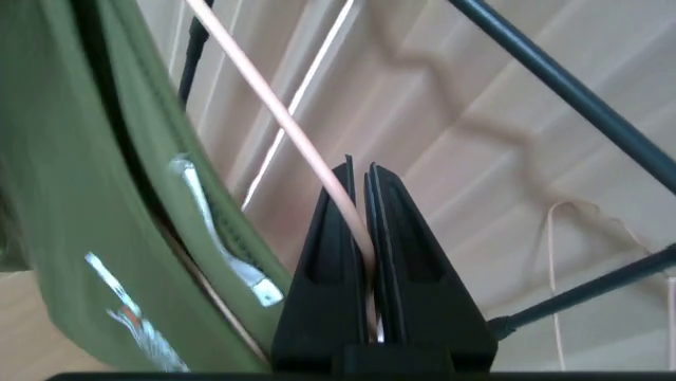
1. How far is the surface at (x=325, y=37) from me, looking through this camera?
66.6 centimetres
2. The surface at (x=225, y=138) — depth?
90.8 centimetres
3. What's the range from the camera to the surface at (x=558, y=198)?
55.5 centimetres
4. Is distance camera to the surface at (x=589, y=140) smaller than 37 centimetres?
No
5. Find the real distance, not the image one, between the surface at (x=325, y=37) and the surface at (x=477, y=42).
28.9 centimetres
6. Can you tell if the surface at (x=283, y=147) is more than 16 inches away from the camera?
Yes
